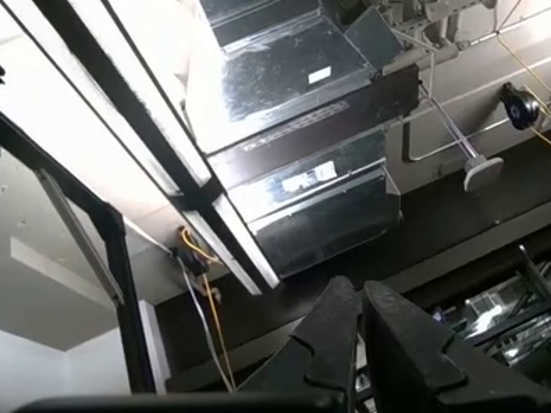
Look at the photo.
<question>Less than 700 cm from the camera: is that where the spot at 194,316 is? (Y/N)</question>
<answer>Y.</answer>
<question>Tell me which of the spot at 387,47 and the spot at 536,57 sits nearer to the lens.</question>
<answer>The spot at 387,47 and the spot at 536,57 differ in depth, and the closer of them is the spot at 387,47.</answer>
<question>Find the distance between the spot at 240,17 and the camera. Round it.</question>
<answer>From the lens, the spot at 240,17 is about 178 cm away.</answer>
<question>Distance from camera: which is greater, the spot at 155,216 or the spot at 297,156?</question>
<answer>Between the spot at 155,216 and the spot at 297,156, the one lying at greater depth is the spot at 155,216.</answer>
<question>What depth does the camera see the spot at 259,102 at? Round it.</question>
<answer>In camera coordinates, the spot at 259,102 has a depth of 222 cm.</answer>
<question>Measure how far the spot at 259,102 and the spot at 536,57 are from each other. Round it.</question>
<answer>Going straight from the spot at 259,102 to the spot at 536,57 covers 223 cm.</answer>
